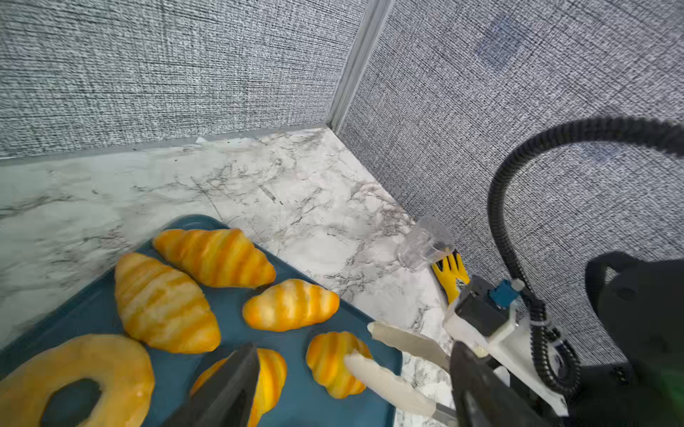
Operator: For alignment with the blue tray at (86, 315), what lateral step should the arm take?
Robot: For the fingers to line up with the blue tray at (86, 315), the hand should shift 27.2 cm left.
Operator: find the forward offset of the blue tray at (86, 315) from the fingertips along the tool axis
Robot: Moving straight along its axis, the tool tip reaches the level of the blue tray at (86, 315) after 12.0 cm.
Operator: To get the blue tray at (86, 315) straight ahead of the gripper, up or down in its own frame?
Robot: In the gripper's frame, pointing straight at the blue tray at (86, 315) requires the gripper to move down.
